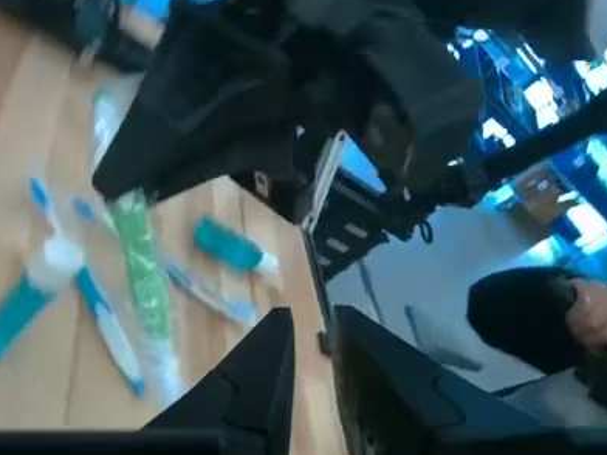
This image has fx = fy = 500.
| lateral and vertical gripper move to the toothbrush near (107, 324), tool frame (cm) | left 12.6 and down 12.2 |
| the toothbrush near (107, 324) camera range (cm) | 35.4 |
